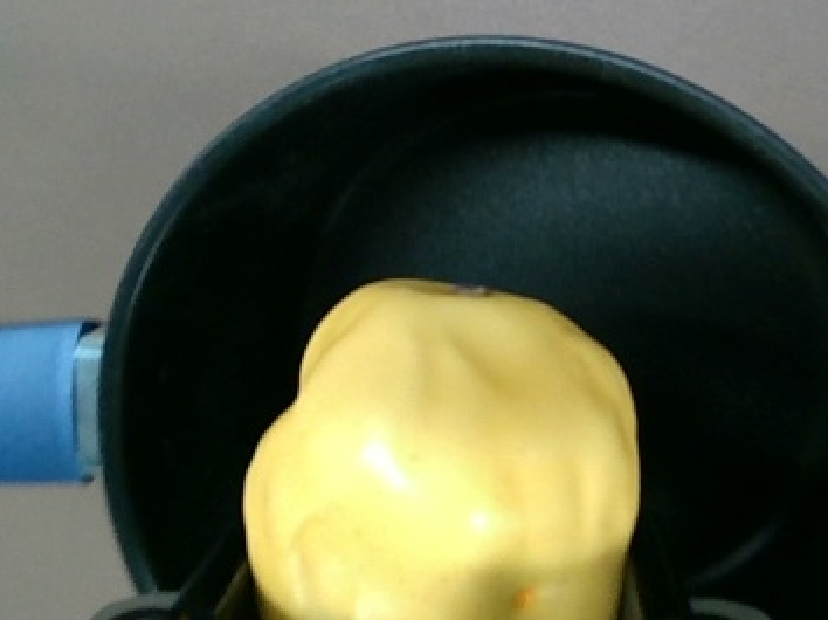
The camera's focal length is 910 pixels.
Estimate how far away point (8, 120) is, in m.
0.283
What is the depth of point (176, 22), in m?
0.267
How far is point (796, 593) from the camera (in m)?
0.228
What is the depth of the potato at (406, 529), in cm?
13.2
